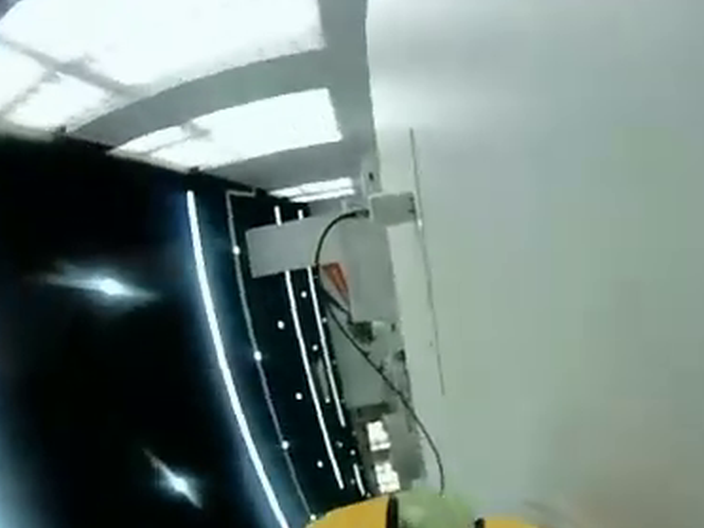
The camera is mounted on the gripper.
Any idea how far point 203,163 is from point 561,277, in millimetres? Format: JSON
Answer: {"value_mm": 4688}
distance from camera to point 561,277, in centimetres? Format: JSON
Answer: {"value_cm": 11.9}
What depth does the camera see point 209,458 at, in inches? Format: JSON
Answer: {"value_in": 139.4}
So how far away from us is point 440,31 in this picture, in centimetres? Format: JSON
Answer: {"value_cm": 22.3}
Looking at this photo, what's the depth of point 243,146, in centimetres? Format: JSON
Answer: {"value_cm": 389.1}
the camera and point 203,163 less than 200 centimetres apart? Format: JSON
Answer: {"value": false}
